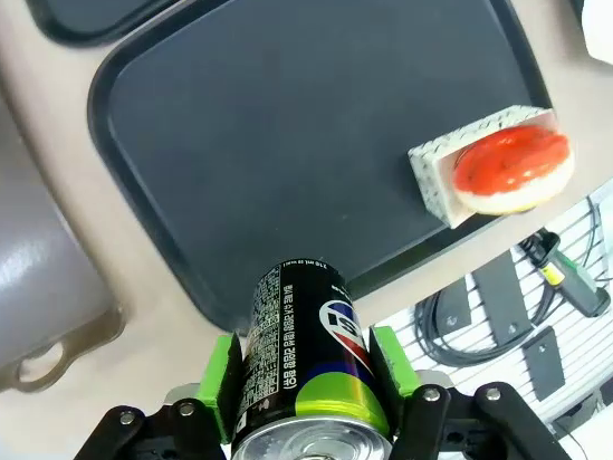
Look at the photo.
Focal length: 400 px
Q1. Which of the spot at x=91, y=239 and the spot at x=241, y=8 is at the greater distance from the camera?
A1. In this photo, of the spot at x=91, y=239 and the spot at x=241, y=8, the more distant one is the spot at x=91, y=239.

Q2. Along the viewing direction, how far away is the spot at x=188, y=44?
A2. The estimated depth of the spot at x=188, y=44 from the camera is 27.0 cm.

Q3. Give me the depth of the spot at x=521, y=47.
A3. Looking through the camera, the spot at x=521, y=47 is about 28.5 cm away.

